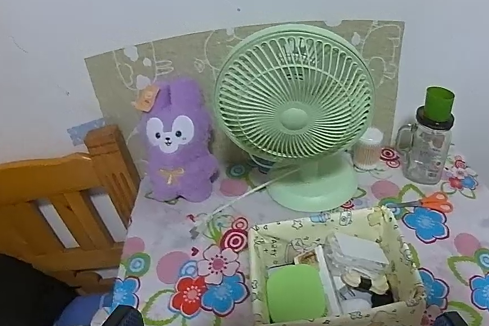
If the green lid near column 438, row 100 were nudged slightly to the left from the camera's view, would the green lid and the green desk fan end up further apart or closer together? Closer together
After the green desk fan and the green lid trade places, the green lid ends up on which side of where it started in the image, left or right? Left
